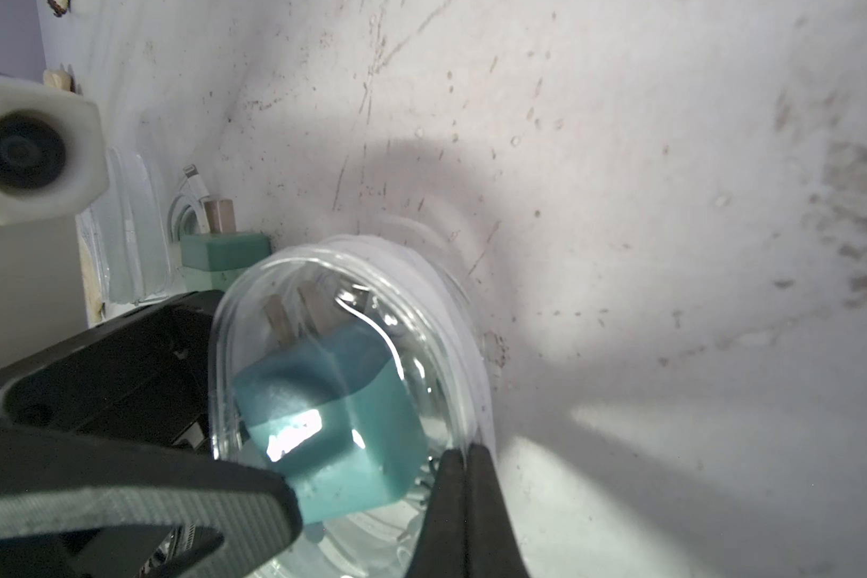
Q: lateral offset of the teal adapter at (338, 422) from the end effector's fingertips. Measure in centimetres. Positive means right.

-3.2

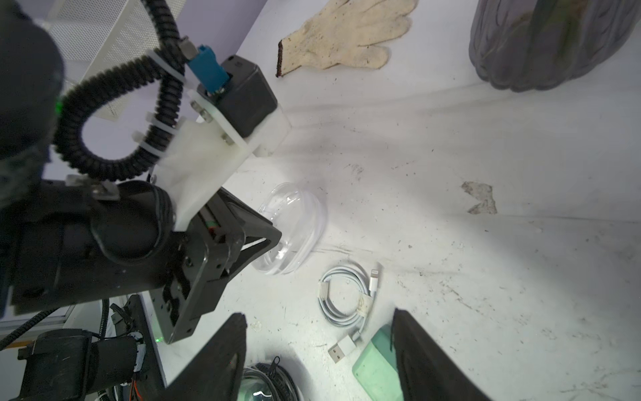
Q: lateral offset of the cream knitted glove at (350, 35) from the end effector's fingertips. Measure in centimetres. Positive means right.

4.6

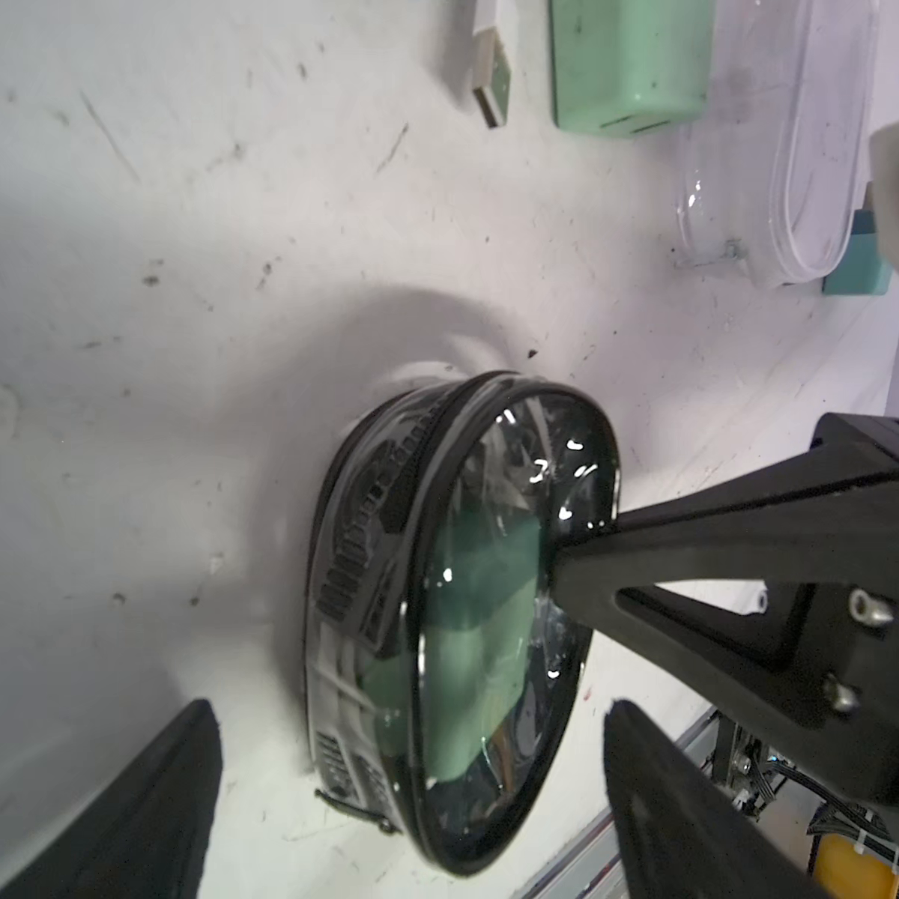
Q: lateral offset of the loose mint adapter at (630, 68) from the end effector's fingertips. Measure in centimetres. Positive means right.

4.9

